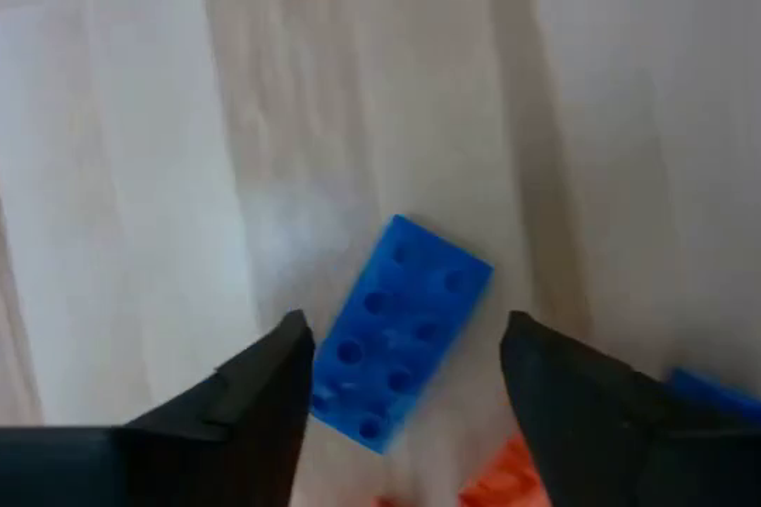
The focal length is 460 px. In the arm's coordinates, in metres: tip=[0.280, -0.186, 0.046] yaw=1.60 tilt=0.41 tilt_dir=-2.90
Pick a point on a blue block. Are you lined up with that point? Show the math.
Blue block: pixel (400, 331)
Going straight down, the gripper lands at: (406, 330)
Gap right in the picture ~ -0.002 m
Gap up in the picture ~ 0.000 m
Picture right, in the arm's axes = (cos(yaw), sin(yaw)) = (cos(1.60), sin(1.60)) = (-0.029, 1.000)
Picture up, in the arm's axes = (-sin(yaw), cos(yaw)) = (-1.000, -0.029)
Move = gap right * picture right + gap up * picture up = -0.002 * (-0.029, 1.000) + 0.000 * (-1.000, -0.029) = (0.000, -0.002) m
Target = tip + move = (0.280, -0.186) + (0.000, -0.002) = (0.280, -0.188) m
Distance to move = sqrt(0.000**2 + (-0.002)**2) = 0.002 m
Lined up (within 0.02 m)? 0.002 < 0.02, so yes
